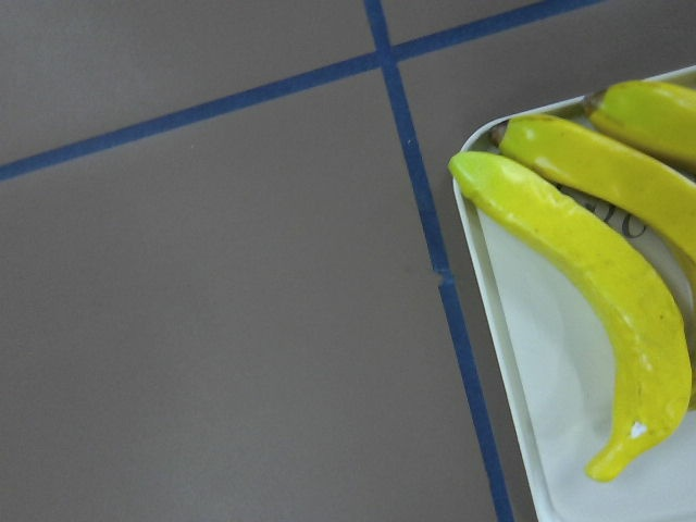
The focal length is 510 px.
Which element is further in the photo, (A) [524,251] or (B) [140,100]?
(B) [140,100]

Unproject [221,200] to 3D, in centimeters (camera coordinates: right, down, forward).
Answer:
(-7.9, -4.0, 31.6)

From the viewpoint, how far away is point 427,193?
0.302 metres

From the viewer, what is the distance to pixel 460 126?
297 millimetres

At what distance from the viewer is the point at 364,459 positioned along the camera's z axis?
12.48 inches

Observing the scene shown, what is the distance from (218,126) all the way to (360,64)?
9.5 centimetres

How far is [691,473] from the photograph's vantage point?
0.965 feet

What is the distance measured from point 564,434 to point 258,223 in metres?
0.224

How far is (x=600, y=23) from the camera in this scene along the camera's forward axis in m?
0.284

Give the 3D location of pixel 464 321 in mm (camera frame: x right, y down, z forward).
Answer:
(70, 35, 304)

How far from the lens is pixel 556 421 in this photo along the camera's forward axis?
11.78 inches

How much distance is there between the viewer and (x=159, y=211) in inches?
12.65

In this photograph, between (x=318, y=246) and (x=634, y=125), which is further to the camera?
(x=318, y=246)

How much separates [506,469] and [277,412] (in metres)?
0.144

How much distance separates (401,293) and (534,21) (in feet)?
0.570

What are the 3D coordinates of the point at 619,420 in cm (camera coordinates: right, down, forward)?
(14.8, 8.6, 27.6)

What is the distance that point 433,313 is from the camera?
1.002 ft

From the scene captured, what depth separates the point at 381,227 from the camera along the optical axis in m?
0.306

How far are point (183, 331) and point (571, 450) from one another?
249 millimetres

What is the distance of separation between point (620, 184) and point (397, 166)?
119 mm

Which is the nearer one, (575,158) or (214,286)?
(575,158)
